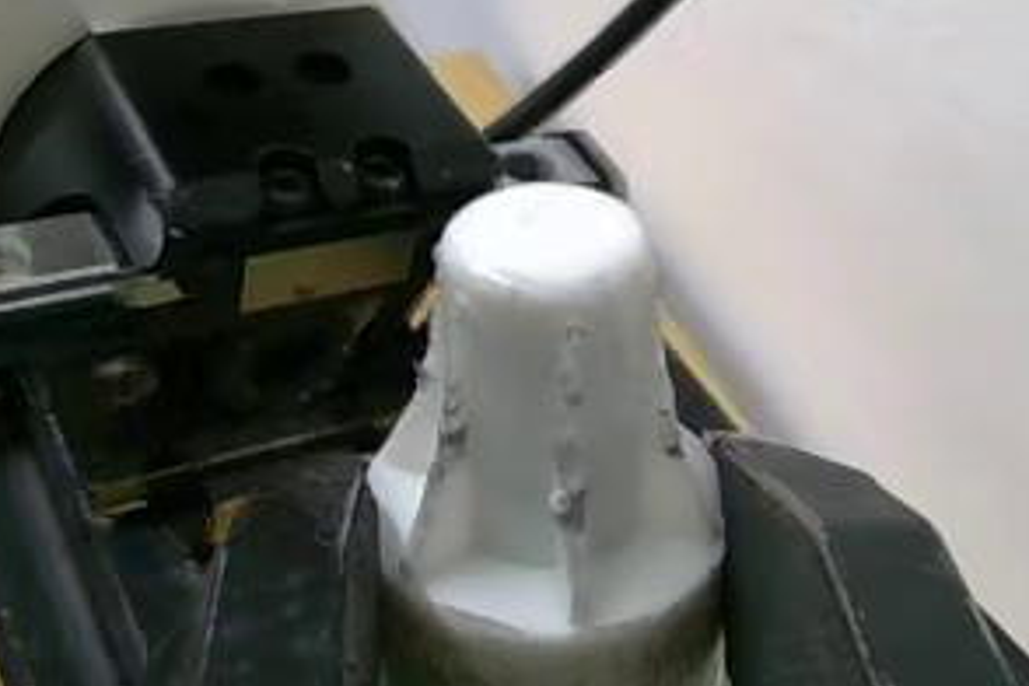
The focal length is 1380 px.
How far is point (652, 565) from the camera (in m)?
0.09
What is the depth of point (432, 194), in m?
0.14
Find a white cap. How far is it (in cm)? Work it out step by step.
Pixel: (540, 481)
Edge pixels: (380, 509), (716, 494)
Apparent size = √((716 − 380)² + (509 − 494)²) = 336 px
Real size ≈ 2.2 cm
Depth = focal length × real size ÷ apparent size = 1380 × 2.2 ÷ 336 = 9.0 cm
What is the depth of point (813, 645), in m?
0.07
